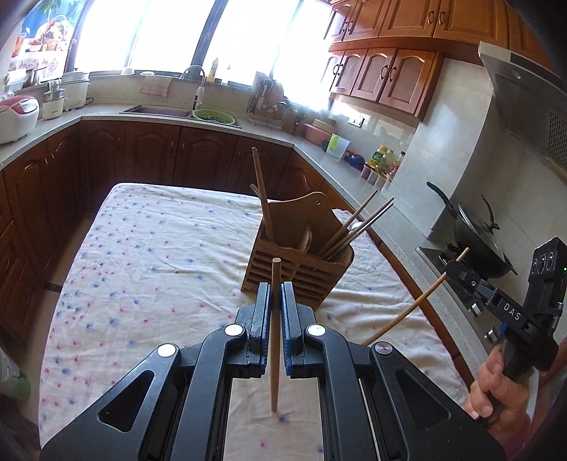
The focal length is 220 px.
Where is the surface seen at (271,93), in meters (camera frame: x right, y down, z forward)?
(-0.012, -1.019, 1.365)

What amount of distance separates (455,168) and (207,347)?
0.998 meters

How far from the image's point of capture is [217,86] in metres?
1.380

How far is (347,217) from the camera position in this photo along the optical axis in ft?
2.407

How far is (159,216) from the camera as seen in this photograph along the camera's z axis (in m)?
0.436

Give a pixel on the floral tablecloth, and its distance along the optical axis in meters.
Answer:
(149, 255), 0.344 meters

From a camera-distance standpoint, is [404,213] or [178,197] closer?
[178,197]

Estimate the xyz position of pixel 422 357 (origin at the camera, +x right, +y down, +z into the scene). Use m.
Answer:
(0.315, 0.262, 0.326)

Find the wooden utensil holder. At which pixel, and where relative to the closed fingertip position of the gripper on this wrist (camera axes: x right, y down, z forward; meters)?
[301, 255], offset (0.041, -0.003, 0.175)

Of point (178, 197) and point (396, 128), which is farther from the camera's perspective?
point (396, 128)

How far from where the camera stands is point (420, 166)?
0.802m

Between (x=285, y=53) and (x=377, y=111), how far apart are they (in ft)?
3.240

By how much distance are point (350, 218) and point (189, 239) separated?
0.992 feet

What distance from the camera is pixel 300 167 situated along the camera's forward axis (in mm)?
1216

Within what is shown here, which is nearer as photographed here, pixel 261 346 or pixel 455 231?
pixel 261 346

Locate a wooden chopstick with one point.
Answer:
(275, 330)

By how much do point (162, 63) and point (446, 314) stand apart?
2.297 metres

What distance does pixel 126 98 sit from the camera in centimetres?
118.8

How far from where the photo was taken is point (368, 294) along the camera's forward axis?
447 mm

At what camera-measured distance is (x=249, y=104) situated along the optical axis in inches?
55.13
